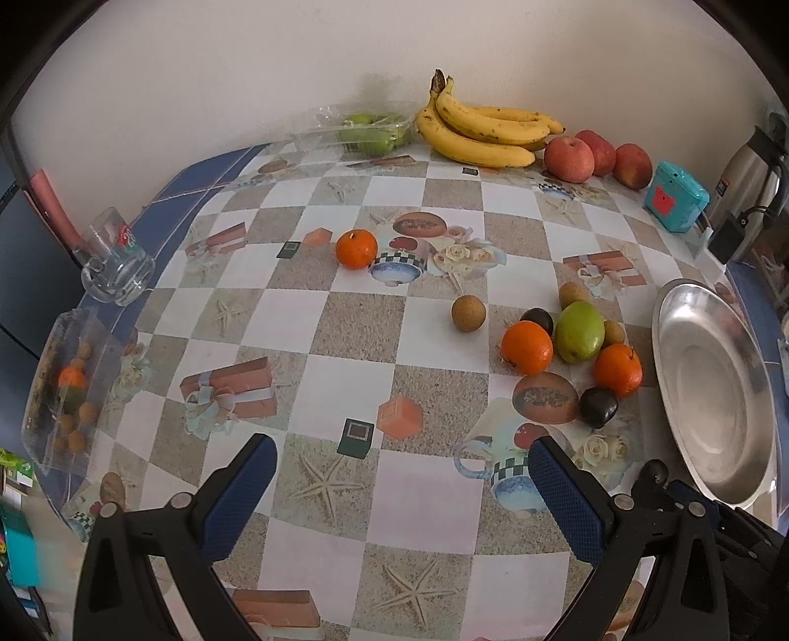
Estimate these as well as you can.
[request] Give the 3D distance separating the brown fruit @ <469, 312> and the orange @ <527, 348>.
[reply] 0.049 m
[request] What gripper opening do I need for the tangerine @ <357, 245>?
[reply] 0.036 m
[request] Say the depth of the tangerine @ <357, 245>.
[reply] 0.241 m
[request] Looking at the brown fruit @ <469, 312>, how wide is it?
[reply] 0.025 m
